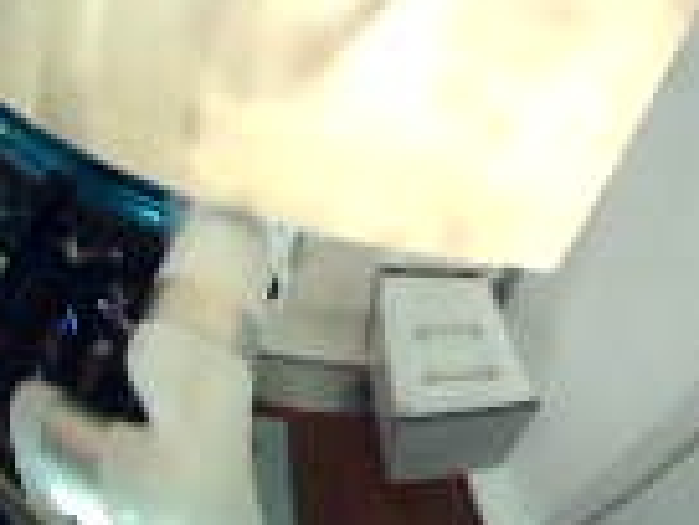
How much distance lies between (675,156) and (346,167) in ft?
2.46

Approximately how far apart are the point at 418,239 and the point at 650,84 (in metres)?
0.27

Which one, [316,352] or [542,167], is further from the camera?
[316,352]

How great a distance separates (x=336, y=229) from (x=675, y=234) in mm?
719

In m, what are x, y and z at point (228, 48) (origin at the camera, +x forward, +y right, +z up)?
(0.277, -0.101, 0.141)

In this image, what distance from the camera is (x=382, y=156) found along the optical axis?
0.33 m

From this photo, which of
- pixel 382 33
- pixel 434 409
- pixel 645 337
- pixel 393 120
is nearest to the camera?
pixel 382 33

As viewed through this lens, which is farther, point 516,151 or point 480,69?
point 516,151

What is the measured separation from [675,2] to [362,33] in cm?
28.1

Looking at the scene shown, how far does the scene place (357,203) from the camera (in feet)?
1.18

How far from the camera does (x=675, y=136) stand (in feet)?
1.99

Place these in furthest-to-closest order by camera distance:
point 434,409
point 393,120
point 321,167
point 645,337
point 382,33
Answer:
point 434,409 > point 645,337 > point 321,167 > point 393,120 > point 382,33

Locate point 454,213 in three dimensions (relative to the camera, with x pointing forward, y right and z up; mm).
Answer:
(362, 95, 43)

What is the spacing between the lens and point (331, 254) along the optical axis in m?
1.35

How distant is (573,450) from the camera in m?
0.99

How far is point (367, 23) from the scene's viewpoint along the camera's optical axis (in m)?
0.25

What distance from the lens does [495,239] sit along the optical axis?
38.3cm

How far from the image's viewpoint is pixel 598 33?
22.9 centimetres

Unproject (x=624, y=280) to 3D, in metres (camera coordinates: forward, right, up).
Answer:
(0.796, 0.623, -0.089)

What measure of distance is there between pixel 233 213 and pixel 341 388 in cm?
151.5

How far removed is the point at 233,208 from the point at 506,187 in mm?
248

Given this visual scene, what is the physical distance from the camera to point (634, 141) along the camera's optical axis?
0.74m

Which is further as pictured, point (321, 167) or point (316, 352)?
point (316, 352)
